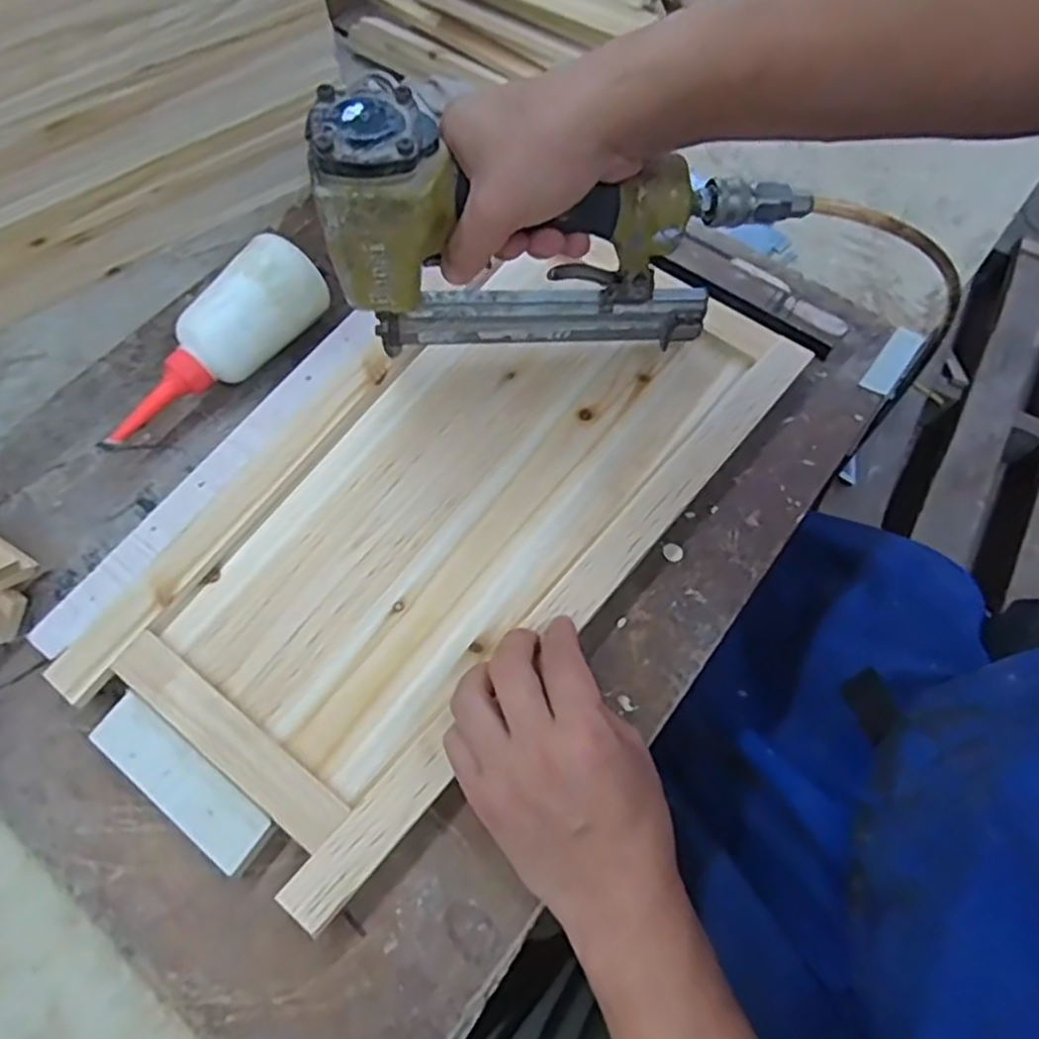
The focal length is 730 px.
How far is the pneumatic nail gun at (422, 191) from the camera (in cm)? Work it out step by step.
Opposite edges: (318, 85), (805, 215)
Actual size: about 28.2 cm
Apparent size = sqrt((805 - 318)^2 + (215 - 85)^2) = 504 px
Depth = focal length * actual size / apparent size = 730 * 28.2 / 504 = 40.8 cm
